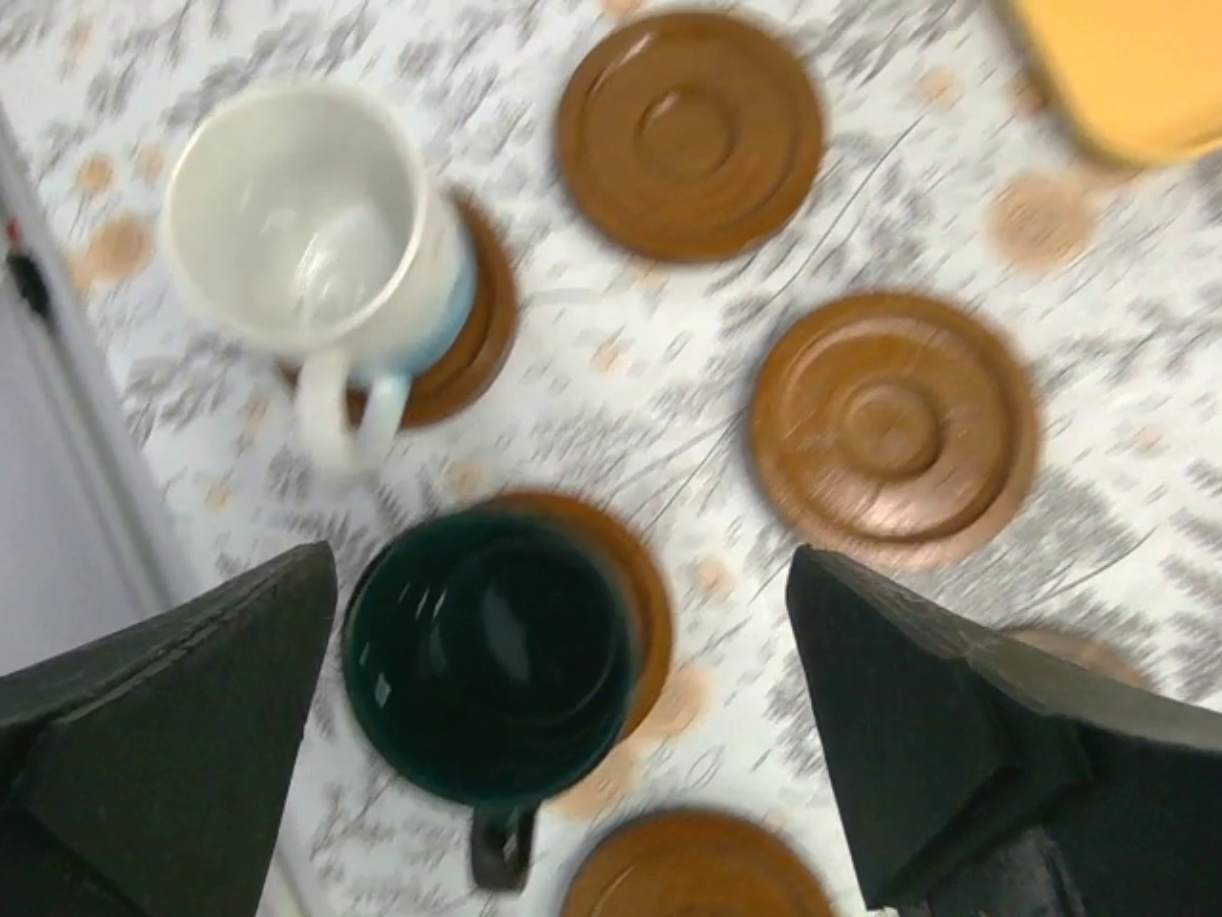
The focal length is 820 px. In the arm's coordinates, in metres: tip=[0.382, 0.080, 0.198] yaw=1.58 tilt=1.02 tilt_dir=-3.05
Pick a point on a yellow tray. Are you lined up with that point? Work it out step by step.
Yellow tray: pixel (1173, 75)
Spot straight below the gripper: (607, 574)
Gap right in the image ≈ 0.218 m
Gap up in the image ≈ 0.195 m
Image right, in the arm's axes = (cos(yaw), sin(yaw)) = (cos(1.58), sin(1.58)) = (-0.009, 1.000)
Image up, in the arm's axes = (-sin(yaw), cos(yaw)) = (-1.000, -0.009)
Move = gap right × image right + gap up × image up = 0.218 × (-0.009, 1.000) + 0.195 × (-1.000, -0.009) = (-0.197, 0.216) m
Target = tip + move = (0.382, 0.080) + (-0.197, 0.216) = (0.185, 0.296) m
Length of the move = √((-0.197)² + 0.216²) = 0.292 m
Lined up (within 0.02 m)? 0.292 ≥ 0.02, so no
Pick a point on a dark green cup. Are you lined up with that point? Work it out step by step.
Dark green cup: pixel (487, 654)
Spot straight below the gripper: (607, 574)
Gap right in the image ≈ -0.054 m
Gap up in the image ≈ -0.031 m
Image right, in the arm's axes = (cos(yaw), sin(yaw)) = (cos(1.58), sin(1.58)) = (-0.009, 1.000)
Image up, in the arm's axes = (-sin(yaw), cos(yaw)) = (-1.000, -0.009)
Move = gap right × image right + gap up × image up = -0.054 × (-0.009, 1.000) + (-0.031) × (-1.000, -0.009) = (0.031, -0.054) m
Target = tip + move = (0.382, 0.080) + (0.031, -0.054) = (0.413, 0.026) m
Length of the move = √(0.031² + (-0.054)²) = 0.062 m
Lined up (within 0.02 m)? 0.062 ≥ 0.02, so no
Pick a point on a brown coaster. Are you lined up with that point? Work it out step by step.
Brown coaster: pixel (690, 109)
Spot straight below the gripper: (607, 574)
Gap right in the image ≈ 0.029 m
Gap up in the image ≈ 0.190 m
Image right, in the arm's axes = (cos(yaw), sin(yaw)) = (cos(1.58), sin(1.58)) = (-0.009, 1.000)
Image up, in the arm's axes = (-sin(yaw), cos(yaw)) = (-1.000, -0.009)
Move = gap right × image right + gap up × image up = 0.029 × (-0.009, 1.000) + 0.190 × (-1.000, -0.009) = (-0.190, 0.027) m
Target = tip + move = (0.382, 0.080) + (-0.190, 0.027) = (0.192, 0.107) m
Length of the move = √((-0.190)² + 0.027²) = 0.192 m
Lined up (within 0.02 m)? 0.192 ≥ 0.02, so no
